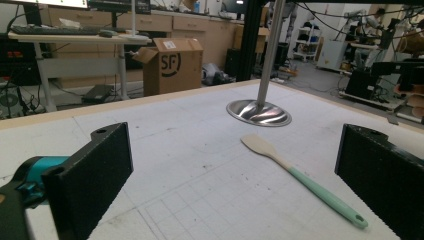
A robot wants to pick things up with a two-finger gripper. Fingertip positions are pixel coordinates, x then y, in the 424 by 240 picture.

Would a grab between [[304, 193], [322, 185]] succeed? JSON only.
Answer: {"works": true}

